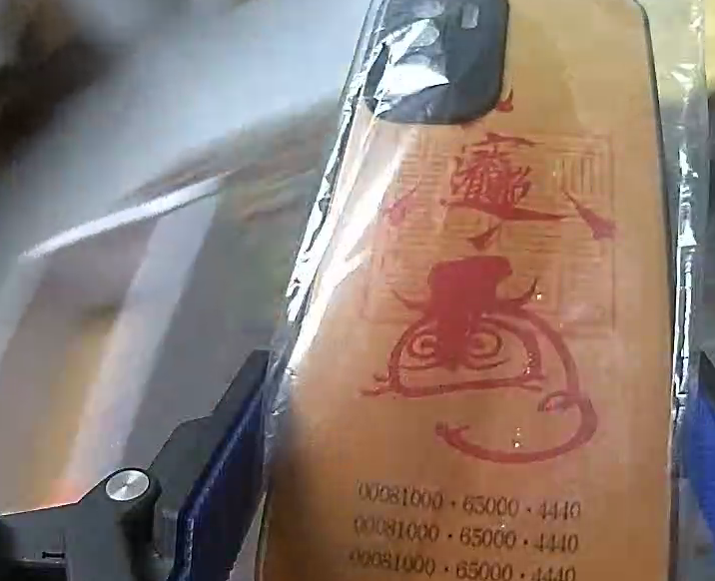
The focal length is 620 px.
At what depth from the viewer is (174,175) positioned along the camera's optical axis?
0.788m

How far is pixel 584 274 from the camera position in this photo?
10.5cm

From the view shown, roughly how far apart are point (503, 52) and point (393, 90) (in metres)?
0.026

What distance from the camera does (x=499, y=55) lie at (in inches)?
4.98

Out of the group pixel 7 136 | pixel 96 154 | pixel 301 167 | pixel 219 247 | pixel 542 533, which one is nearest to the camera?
pixel 542 533

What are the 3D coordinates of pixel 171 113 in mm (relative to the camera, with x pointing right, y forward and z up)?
(-848, 2582, 749)

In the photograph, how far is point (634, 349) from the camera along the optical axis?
0.325 feet

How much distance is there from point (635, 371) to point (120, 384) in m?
0.388

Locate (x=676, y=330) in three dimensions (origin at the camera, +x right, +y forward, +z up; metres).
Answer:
(0.056, 0.100, -0.009)

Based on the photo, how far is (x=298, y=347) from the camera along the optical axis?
0.113 m

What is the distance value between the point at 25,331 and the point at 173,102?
7.399 feet

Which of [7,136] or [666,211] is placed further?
[7,136]

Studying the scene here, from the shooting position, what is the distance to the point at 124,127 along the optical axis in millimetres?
2860

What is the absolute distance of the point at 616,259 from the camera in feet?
0.346

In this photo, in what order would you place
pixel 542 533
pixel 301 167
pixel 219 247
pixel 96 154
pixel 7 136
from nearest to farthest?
1. pixel 542 533
2. pixel 219 247
3. pixel 301 167
4. pixel 96 154
5. pixel 7 136

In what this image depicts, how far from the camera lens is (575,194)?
111mm

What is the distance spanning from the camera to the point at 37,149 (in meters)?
3.804

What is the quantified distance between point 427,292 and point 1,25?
15.245 ft

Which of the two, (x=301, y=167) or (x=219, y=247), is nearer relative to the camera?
(x=219, y=247)

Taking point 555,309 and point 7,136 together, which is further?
point 7,136

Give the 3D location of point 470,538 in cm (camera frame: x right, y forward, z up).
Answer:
(1.7, 9.3, -4.1)

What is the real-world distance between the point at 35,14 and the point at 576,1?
4481 mm

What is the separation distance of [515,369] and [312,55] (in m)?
2.177
